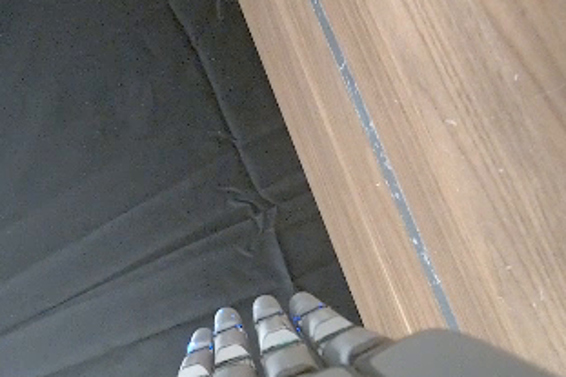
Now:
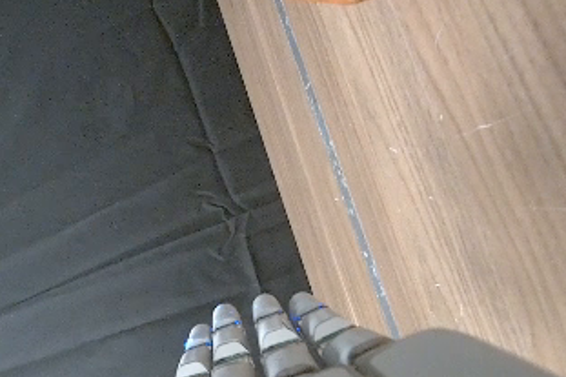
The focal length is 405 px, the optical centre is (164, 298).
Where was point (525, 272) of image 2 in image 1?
out of view
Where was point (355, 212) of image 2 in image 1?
[402, 195]
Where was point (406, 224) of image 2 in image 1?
[468, 203]
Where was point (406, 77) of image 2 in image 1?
[469, 38]
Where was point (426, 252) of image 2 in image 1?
[494, 231]
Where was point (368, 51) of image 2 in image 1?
[418, 16]
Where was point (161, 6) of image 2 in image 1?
[176, 2]
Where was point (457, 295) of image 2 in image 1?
[536, 277]
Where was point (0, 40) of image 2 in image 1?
[18, 50]
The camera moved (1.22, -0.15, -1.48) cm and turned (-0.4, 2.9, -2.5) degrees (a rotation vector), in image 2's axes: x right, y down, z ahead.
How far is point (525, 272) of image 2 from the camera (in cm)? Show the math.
In image 1: out of view, so can't triangulate
Estimated depth: about 17.5 cm
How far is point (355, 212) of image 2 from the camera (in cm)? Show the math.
In image 1: (402, 195)
Lens distortion: small, but non-square pixels can throw off triangulation
Estimated depth: about 34.4 cm
